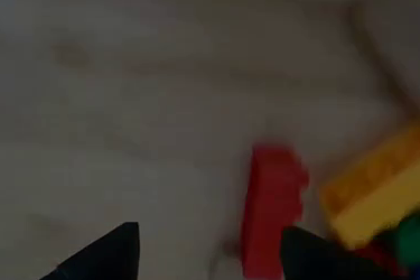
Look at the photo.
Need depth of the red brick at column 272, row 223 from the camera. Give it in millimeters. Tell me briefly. About 173 mm.
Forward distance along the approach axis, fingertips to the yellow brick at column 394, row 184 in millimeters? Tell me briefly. That'd be 53 mm.
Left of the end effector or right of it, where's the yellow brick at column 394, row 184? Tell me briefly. Right, as far as I can tell.
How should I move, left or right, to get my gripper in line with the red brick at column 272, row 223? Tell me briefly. My answer: right.
